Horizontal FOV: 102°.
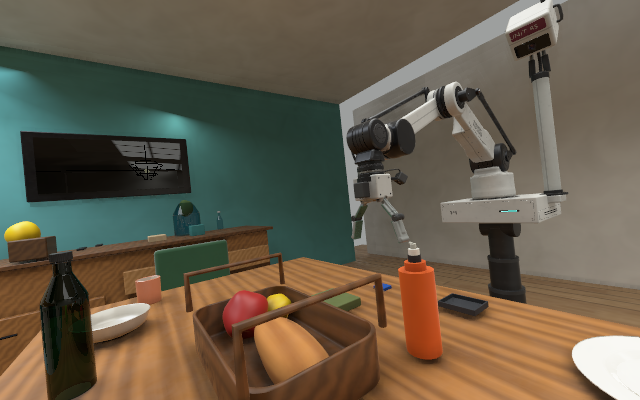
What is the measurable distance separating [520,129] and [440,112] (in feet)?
9.156

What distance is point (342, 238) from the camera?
14.549 ft

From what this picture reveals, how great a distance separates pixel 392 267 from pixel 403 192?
123.7 cm

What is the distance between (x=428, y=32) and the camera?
2790 mm

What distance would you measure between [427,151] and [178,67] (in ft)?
11.253

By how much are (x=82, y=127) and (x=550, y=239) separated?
16.393ft

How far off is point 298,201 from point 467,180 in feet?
7.743

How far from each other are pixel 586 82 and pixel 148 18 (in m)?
4.029

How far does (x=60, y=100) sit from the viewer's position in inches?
99.61

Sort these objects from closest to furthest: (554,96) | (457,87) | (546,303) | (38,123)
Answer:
(457,87)
(546,303)
(38,123)
(554,96)

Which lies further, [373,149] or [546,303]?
[546,303]

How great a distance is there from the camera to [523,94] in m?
2.917

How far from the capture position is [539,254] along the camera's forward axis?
2.914m

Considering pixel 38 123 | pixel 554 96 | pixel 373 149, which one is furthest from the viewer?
pixel 554 96

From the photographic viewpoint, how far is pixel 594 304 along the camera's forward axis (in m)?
2.168

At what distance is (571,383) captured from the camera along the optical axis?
414mm

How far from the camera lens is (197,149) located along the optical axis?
3.211m

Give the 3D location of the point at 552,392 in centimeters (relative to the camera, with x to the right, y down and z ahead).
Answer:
(35.6, 29.5, 40.1)

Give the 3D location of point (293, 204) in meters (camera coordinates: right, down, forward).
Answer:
(-0.398, 0.068, 3.933)

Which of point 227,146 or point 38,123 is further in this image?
point 227,146

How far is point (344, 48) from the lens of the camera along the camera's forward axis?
9.591 ft

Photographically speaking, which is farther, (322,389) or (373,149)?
(373,149)

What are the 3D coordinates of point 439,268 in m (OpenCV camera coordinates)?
(1.650, 0.946, 3.612)
